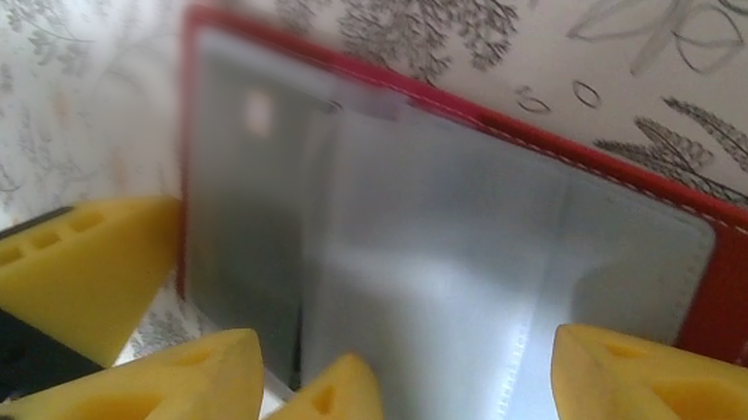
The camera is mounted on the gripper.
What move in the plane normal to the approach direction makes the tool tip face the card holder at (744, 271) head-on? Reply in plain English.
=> Go 2.0 inches right and 0.8 inches up.
